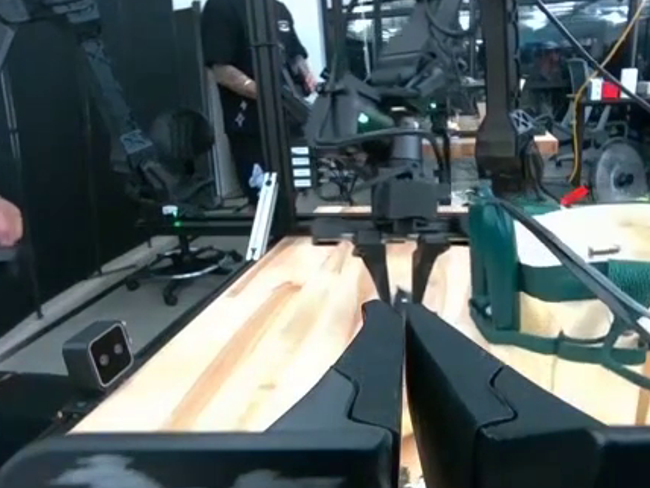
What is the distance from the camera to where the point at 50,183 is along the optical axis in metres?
2.684

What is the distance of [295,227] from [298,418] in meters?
0.777

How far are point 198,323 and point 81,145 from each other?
2.671 meters

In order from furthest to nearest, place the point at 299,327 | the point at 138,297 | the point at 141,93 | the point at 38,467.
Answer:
the point at 141,93
the point at 138,297
the point at 299,327
the point at 38,467

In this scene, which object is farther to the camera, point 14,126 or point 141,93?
point 141,93

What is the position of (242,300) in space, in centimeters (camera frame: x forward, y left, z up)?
(60.5, 9.8, -6.7)

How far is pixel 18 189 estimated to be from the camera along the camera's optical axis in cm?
249.5

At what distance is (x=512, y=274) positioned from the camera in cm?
25.4

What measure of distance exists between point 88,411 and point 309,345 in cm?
19.4

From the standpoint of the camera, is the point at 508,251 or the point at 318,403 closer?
the point at 318,403

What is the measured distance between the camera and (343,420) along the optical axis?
0.196 ft

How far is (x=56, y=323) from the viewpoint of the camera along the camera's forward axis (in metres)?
2.609

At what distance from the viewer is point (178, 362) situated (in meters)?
0.482

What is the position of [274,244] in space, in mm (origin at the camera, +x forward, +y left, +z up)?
(803, 79, 0)

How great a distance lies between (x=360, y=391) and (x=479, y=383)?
1.7cm

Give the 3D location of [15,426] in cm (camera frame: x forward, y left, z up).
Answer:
(71.8, 42.9, -25.4)

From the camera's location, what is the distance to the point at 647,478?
0.033 meters

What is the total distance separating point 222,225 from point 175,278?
2138 mm

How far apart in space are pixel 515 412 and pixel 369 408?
1.8 centimetres

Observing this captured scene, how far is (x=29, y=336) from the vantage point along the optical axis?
250.4cm

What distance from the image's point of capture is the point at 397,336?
0.286ft

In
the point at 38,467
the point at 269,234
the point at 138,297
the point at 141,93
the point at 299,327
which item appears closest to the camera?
the point at 38,467

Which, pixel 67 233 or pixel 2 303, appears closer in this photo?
pixel 2 303
